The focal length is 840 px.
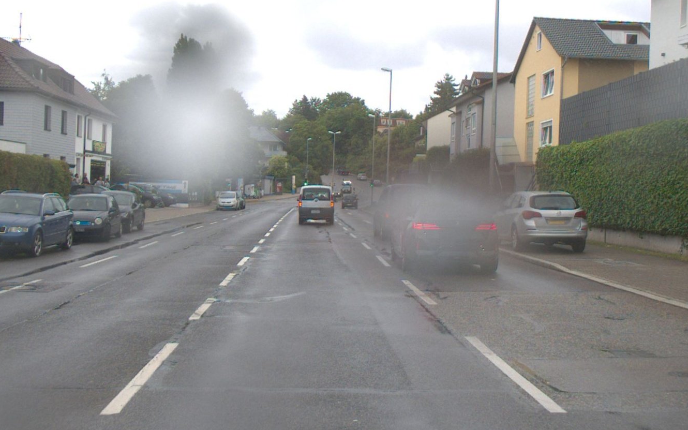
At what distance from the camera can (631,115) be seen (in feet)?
81.2

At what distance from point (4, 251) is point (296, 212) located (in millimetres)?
22465

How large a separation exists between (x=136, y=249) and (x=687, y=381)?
59.8ft

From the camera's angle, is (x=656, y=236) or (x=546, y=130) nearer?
(x=656, y=236)

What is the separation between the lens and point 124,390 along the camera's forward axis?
6471 millimetres

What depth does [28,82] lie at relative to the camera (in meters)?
47.7

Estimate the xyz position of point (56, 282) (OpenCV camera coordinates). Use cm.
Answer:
(-493, 110, 1428)

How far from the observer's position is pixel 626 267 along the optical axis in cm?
1709

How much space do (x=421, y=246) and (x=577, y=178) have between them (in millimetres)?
13069

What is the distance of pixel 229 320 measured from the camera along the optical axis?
10.2m

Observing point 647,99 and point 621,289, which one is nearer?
point 621,289

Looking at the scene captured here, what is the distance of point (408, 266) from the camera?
16361 mm

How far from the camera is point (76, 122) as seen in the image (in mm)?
56255

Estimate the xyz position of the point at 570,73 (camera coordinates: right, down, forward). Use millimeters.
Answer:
(12578, -7532, 46534)

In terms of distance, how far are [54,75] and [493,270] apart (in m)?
47.2

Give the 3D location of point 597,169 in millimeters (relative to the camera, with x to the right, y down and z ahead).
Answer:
(7579, -1307, 25132)

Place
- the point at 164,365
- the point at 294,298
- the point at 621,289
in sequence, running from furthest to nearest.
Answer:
the point at 621,289, the point at 294,298, the point at 164,365

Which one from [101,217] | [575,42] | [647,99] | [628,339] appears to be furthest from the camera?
[575,42]

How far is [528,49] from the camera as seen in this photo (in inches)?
2115

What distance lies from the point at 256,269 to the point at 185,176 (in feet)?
184

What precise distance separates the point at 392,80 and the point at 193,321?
173 ft

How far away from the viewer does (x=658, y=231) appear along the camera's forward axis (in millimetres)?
21147

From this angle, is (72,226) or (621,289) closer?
(621,289)
